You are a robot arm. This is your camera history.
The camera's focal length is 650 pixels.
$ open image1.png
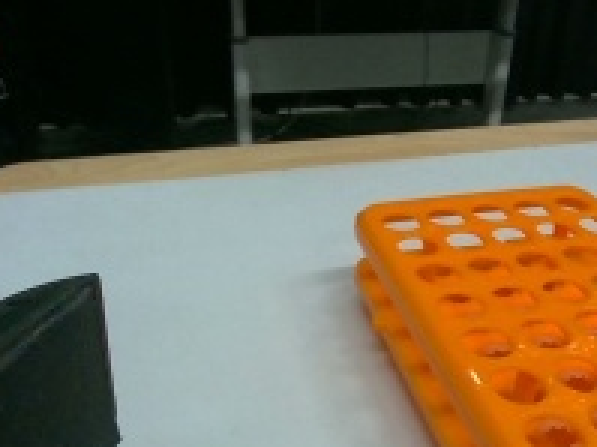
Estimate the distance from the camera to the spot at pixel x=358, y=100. 234.7 centimeters.
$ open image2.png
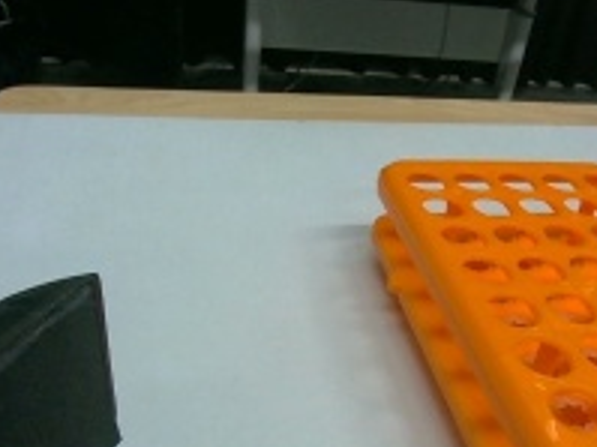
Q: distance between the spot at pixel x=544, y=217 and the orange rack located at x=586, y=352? 7.9 centimeters.
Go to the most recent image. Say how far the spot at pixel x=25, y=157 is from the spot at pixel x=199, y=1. 189.0 centimeters.
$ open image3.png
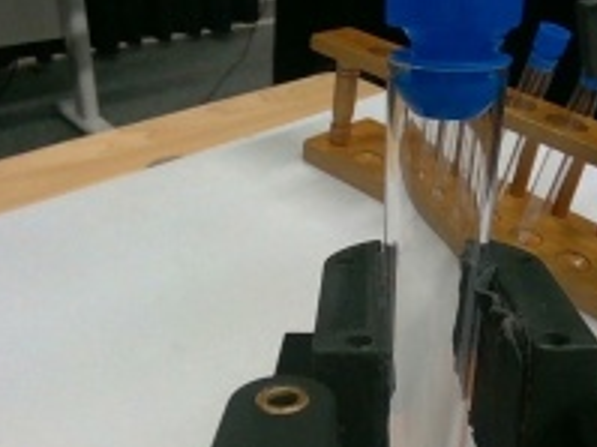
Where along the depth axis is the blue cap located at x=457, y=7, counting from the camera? 6.2 centimeters.
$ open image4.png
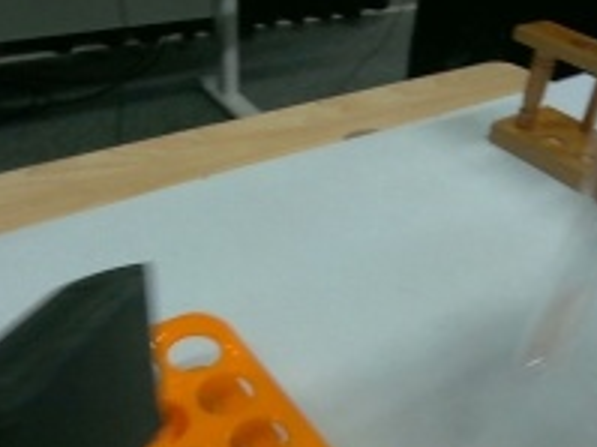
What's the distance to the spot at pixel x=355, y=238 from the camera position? 37.3 centimeters.
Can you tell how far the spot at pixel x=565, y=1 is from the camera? 119.9 centimeters.
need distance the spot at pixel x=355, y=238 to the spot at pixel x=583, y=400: 15.2 centimeters.
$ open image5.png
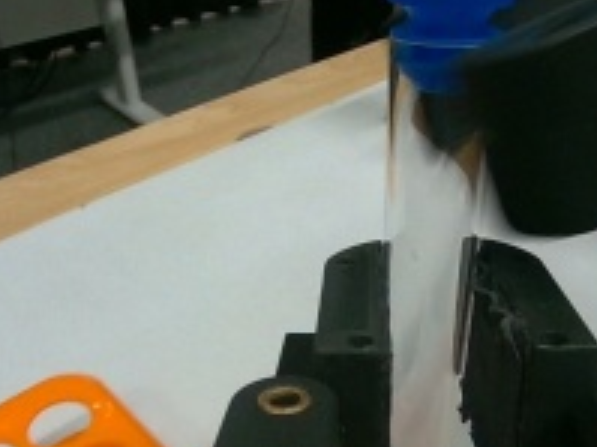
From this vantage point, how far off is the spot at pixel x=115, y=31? 176.1 centimeters.
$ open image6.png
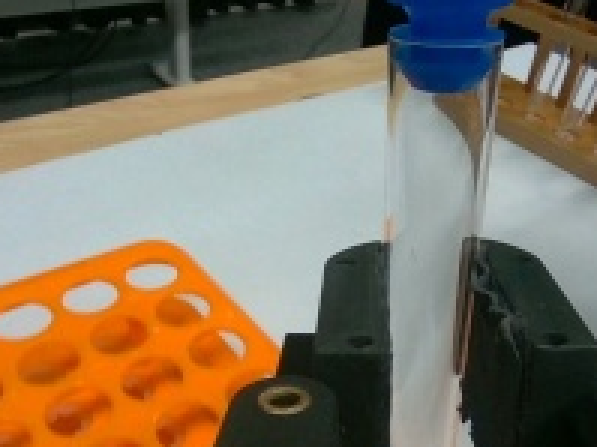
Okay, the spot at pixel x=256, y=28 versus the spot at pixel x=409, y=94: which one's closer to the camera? The spot at pixel x=409, y=94.
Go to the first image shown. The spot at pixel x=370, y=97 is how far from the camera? 234.8 centimeters.
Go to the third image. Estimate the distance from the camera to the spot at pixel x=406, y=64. 6.6 centimeters.
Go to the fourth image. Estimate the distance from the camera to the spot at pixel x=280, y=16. 248.2 centimeters.
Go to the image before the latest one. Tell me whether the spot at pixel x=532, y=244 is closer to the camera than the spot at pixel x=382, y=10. Yes.
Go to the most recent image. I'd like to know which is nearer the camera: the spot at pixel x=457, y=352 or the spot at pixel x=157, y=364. The spot at pixel x=457, y=352.
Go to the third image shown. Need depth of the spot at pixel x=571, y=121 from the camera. 32.9 centimeters.
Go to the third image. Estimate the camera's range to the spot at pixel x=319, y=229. 38.3 centimeters.
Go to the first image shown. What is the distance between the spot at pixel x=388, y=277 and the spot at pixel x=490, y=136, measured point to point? 35.6 centimeters.
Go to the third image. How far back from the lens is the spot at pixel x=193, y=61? 239.0 centimeters.
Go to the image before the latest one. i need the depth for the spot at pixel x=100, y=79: 212.3 centimeters.
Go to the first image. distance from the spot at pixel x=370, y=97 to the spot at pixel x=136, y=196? 200.3 centimeters.
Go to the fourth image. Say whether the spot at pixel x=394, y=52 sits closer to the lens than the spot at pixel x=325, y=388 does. No.
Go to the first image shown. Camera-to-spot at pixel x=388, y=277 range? 26.3 centimeters.
